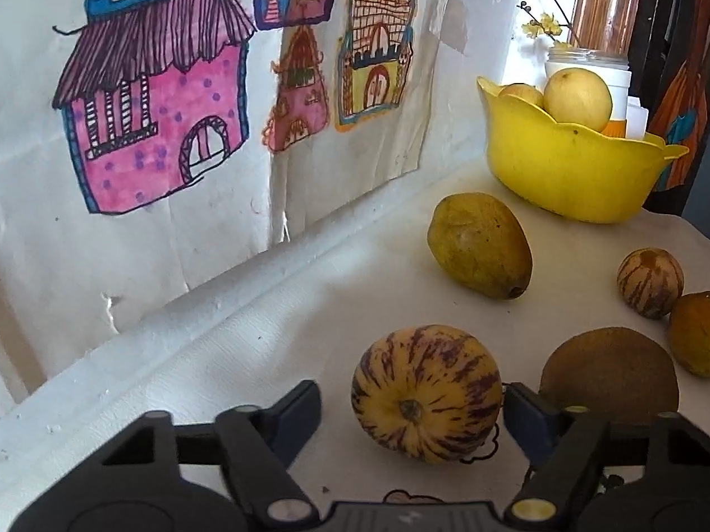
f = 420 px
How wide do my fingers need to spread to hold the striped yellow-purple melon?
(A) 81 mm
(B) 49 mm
B

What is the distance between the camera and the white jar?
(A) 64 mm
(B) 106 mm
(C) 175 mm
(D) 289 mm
D

